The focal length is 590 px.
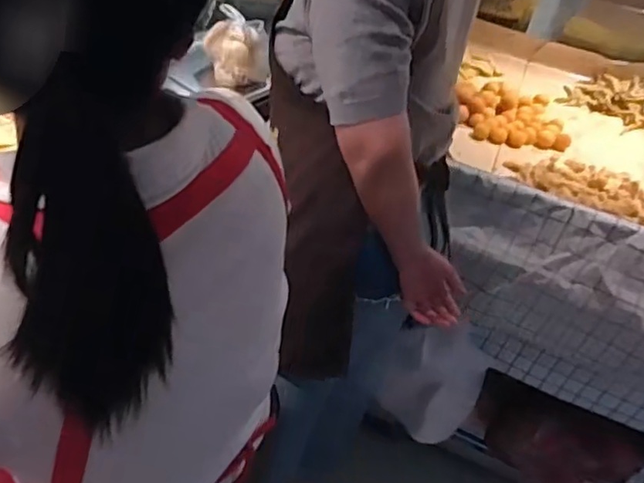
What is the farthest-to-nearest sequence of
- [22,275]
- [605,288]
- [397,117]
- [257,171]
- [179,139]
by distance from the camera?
[605,288]
[397,117]
[257,171]
[179,139]
[22,275]

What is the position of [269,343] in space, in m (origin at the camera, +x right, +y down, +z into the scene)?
(-0.055, 0.104, 0.594)

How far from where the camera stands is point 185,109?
16.96 inches

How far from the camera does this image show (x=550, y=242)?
1.241 metres

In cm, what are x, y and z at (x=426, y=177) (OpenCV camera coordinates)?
(15.7, -10.0, 96.2)

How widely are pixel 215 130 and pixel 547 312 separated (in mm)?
999

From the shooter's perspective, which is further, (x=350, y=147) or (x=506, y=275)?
(x=506, y=275)

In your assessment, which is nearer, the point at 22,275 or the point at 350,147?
the point at 22,275

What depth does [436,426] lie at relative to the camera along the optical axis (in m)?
1.452

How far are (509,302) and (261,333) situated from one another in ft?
2.770

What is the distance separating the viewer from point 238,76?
1.177 m

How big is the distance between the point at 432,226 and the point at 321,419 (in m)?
0.560

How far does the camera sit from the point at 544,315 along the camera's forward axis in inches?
50.74

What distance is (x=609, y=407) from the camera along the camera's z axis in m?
1.373

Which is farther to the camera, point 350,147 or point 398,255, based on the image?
point 398,255

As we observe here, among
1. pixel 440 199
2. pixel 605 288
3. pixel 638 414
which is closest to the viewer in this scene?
pixel 440 199

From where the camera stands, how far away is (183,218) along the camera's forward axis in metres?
0.419

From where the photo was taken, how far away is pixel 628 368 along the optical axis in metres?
1.292

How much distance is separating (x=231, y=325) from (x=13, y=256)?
0.679 ft

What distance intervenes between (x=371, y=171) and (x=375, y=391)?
0.734 metres

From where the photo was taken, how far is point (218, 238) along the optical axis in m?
0.457

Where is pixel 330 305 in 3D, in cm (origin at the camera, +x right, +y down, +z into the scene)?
(0.8, 10.1, 93.5)

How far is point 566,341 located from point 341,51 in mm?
870
